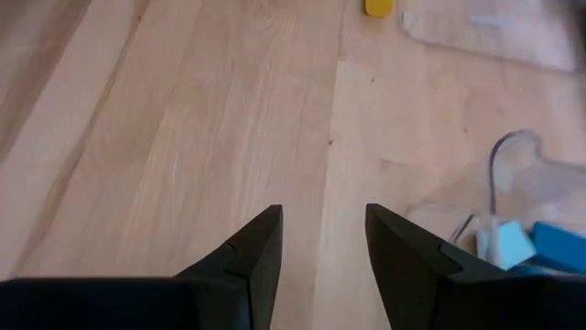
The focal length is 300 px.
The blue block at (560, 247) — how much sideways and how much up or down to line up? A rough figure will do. right 20 centimeters; down 8 centimeters
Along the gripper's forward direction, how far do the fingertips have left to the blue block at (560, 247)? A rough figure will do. 10 centimeters
